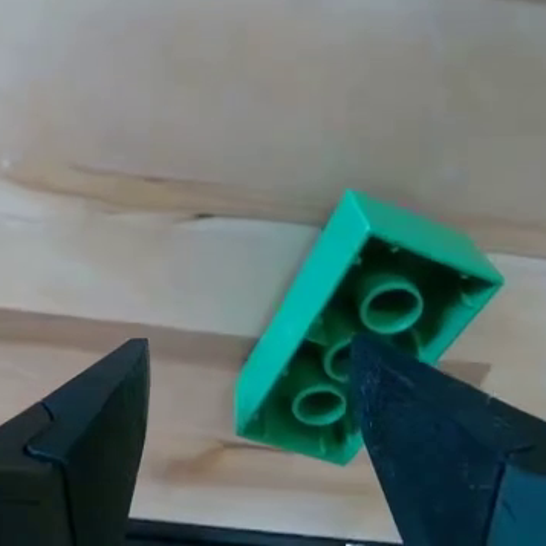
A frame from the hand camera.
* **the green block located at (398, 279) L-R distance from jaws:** Right: 3 centimetres.
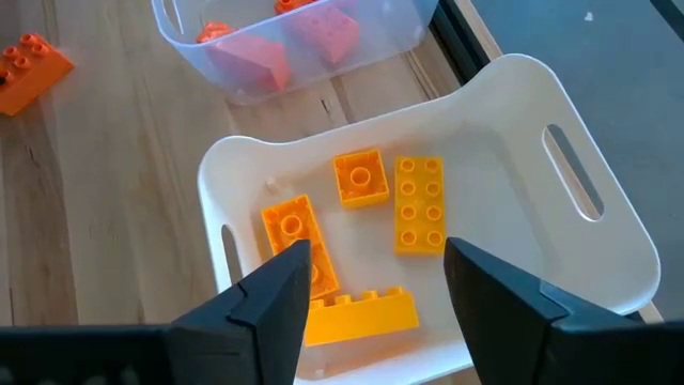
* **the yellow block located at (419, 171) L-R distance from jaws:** Right: 4 centimetres.
